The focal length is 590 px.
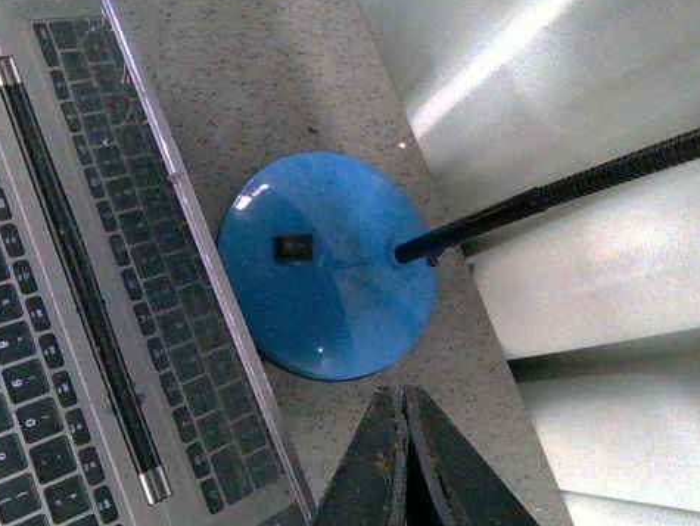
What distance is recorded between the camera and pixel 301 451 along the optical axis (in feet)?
1.058

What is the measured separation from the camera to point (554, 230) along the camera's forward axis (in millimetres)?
356

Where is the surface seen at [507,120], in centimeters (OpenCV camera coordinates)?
(9.5, -8.6, 35.7)

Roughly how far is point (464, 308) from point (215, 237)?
0.571 feet

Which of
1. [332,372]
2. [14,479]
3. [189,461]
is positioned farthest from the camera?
[332,372]

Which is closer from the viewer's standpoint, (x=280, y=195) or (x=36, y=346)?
(x=36, y=346)

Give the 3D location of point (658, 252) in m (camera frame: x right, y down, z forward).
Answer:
(0.148, -0.005, 0.284)

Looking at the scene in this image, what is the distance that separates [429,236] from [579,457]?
180 mm

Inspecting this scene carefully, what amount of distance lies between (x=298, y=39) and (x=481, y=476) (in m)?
0.373

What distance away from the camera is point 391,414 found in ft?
0.289

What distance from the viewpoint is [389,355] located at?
13.82 inches

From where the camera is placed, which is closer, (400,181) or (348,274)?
(348,274)

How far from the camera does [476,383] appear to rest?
38.8 cm

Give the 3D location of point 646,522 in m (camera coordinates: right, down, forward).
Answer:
(0.173, 0.151, 0.340)

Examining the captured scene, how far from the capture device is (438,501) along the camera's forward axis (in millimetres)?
76

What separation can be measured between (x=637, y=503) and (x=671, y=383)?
0.077m

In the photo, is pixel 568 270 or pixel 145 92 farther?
pixel 568 270

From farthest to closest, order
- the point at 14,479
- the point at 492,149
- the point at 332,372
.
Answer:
1. the point at 492,149
2. the point at 332,372
3. the point at 14,479

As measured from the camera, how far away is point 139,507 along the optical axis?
0.272 m

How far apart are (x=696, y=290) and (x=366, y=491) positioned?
0.259 metres

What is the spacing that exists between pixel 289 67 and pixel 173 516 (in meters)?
0.279

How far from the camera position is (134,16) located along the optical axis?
0.348m

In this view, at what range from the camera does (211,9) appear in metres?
0.374
